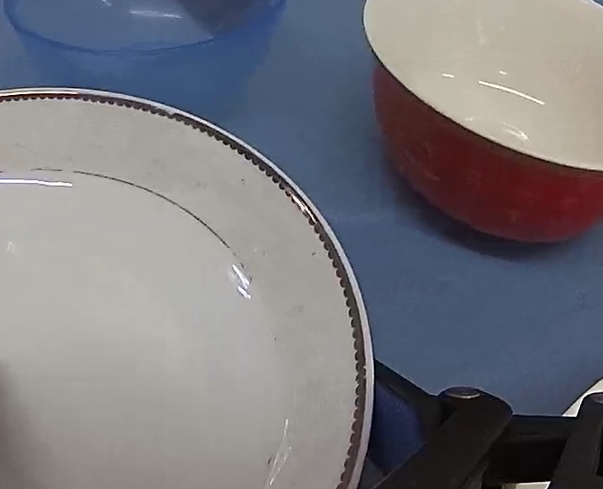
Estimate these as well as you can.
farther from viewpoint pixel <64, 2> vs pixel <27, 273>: pixel <64, 2>
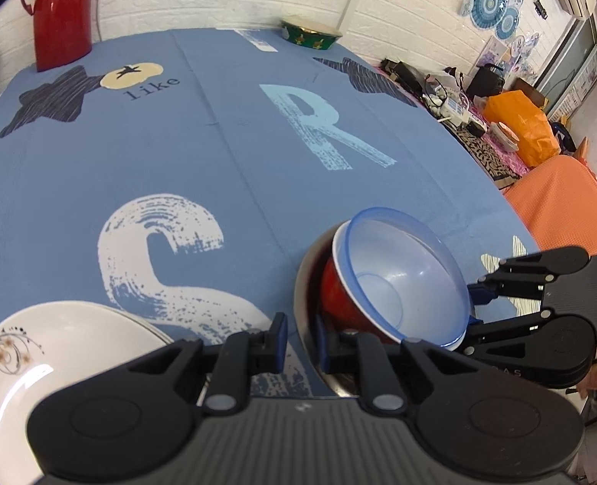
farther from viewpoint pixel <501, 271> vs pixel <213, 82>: pixel <213, 82>
